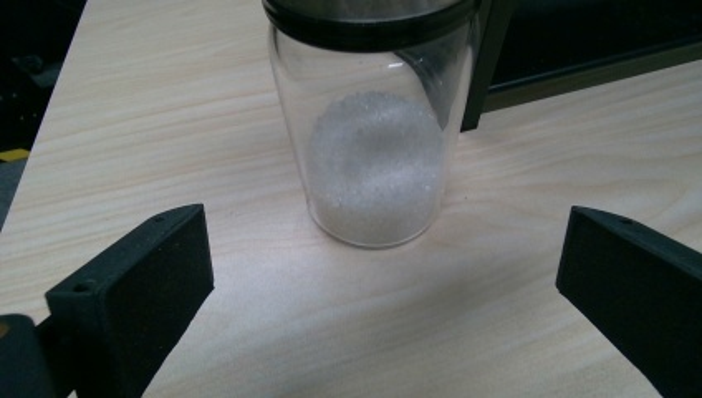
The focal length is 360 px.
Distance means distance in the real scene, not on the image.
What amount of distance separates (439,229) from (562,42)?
0.564 ft

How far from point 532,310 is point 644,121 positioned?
6.11 inches

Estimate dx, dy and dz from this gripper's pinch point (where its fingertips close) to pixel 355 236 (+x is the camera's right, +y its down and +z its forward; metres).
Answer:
(-0.008, 0.010, 0.058)

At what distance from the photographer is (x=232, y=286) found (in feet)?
0.56

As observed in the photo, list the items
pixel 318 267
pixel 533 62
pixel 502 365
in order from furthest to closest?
1. pixel 533 62
2. pixel 318 267
3. pixel 502 365

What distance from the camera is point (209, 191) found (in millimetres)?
204

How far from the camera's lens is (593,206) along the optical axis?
18.4cm

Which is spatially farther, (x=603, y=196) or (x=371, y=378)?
(x=603, y=196)

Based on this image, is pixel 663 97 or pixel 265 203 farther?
pixel 663 97

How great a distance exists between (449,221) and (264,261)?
0.10 m

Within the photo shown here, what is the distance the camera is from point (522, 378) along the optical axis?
0.14 metres

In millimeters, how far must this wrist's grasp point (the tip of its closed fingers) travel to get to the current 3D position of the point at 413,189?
41

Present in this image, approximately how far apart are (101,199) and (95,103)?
0.10 meters

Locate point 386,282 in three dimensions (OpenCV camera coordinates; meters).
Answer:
(0.016, 0.039, 0.167)

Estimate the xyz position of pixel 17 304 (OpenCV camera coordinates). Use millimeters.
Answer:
(-155, 49, 166)

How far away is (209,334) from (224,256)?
0.04 m

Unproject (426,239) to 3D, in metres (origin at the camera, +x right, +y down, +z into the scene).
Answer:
(0.037, 0.020, 0.179)

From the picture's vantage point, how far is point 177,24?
1.053ft

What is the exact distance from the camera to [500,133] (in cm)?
21.9

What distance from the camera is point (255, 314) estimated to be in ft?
0.53

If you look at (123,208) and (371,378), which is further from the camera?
(123,208)

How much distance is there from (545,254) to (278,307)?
127 millimetres

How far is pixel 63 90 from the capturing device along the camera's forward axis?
10.56 inches

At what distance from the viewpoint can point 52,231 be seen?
191 millimetres

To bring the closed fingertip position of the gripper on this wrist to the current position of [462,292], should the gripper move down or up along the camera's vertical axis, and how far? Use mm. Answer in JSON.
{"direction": "down", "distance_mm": 34}

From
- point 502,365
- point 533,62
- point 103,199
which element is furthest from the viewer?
point 533,62

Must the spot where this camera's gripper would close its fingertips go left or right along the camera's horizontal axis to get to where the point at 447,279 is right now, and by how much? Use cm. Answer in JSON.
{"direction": "right", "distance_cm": 3.5}
